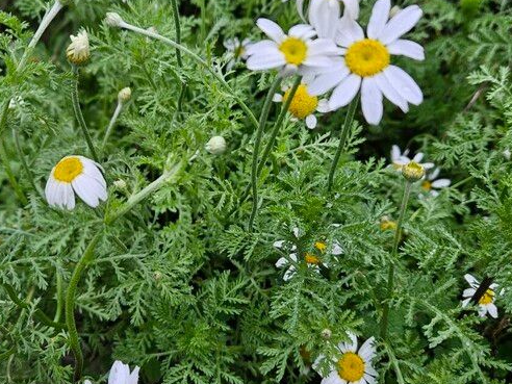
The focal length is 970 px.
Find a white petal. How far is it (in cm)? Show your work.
Pixel: (372, 102)
Opposite edges: (368, 79), (375, 124)
Size in pixels = √((375 - 368)² + (124 - 79)²) = 46 px
Physical size ≈ 1.2 cm
Depth = focal length · physical size / size in pixels = 970 · 1.2 / 46 = 25.3 cm
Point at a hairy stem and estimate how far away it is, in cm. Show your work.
Pixel: (342, 139)
Opposite edges: (328, 193), (358, 92)
Size in pixels = √((358 - 328)² + (193 - 92)²) = 105 px
Physical size ≈ 3.0 cm
Depth = focal length · physical size / size in pixels = 970 · 3.0 / 105 = 27.7 cm
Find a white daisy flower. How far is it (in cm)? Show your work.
Pixel: (373, 62)
Opposite edges: (337, 108), (410, 5)
Size in pixels = √((410 - 337)² + (108 - 5)²) = 126 px
Physical size ≈ 3.4 cm
Depth = focal length · physical size / size in pixels = 970 · 3.4 / 126 = 26.2 cm
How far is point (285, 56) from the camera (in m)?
0.252
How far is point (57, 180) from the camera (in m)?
0.285
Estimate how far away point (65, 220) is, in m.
0.332
